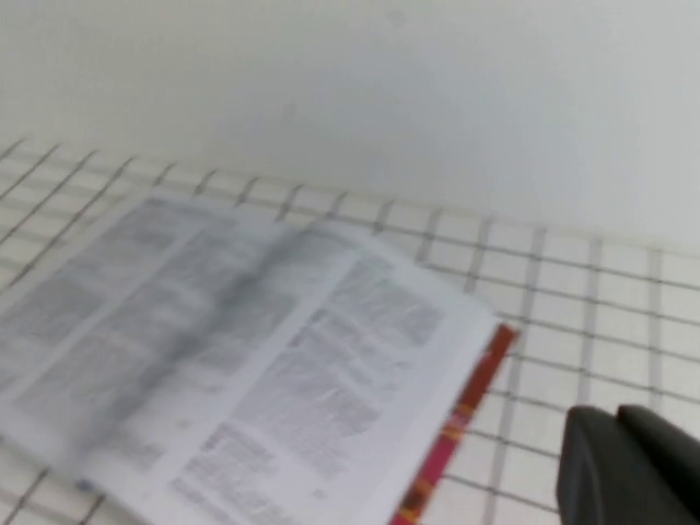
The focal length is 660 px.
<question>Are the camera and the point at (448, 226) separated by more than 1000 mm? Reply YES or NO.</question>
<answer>NO</answer>
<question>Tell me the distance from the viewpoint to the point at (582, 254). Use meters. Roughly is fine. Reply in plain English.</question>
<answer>The z-distance from the camera to the point at (582, 254) is 0.58 m.</answer>
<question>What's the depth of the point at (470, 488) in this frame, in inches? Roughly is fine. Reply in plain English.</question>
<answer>Relative to the camera, the point at (470, 488) sits at a depth of 17 in.</answer>
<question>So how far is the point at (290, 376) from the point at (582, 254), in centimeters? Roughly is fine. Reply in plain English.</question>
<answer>From the point at (290, 376) to the point at (582, 254) it is 28 cm.</answer>
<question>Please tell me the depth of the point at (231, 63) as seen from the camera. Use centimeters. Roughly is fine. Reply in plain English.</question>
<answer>Relative to the camera, the point at (231, 63) sits at a depth of 57 cm.</answer>
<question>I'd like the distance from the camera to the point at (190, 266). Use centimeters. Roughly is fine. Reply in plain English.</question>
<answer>The camera is separated from the point at (190, 266) by 56 cm.</answer>
